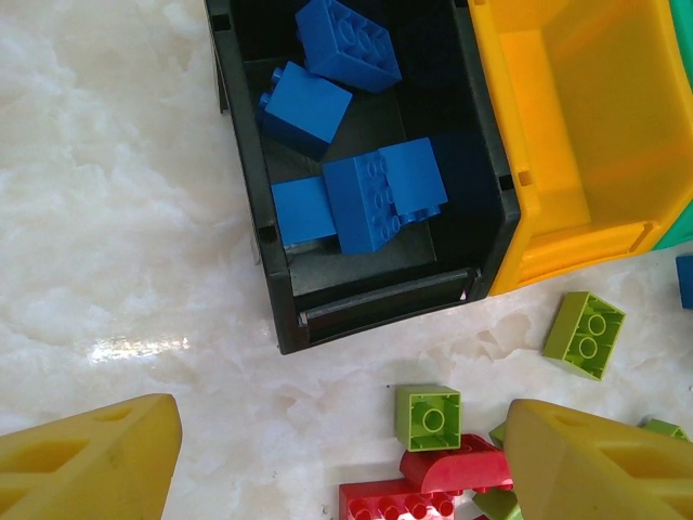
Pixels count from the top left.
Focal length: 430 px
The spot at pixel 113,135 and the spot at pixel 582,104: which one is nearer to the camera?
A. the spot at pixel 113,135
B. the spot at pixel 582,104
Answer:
A. the spot at pixel 113,135
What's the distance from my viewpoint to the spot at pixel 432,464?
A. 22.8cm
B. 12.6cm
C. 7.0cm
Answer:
A. 22.8cm
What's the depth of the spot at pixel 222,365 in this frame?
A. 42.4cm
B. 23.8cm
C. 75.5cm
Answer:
B. 23.8cm
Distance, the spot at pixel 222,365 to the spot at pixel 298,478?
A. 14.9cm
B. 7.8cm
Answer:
B. 7.8cm
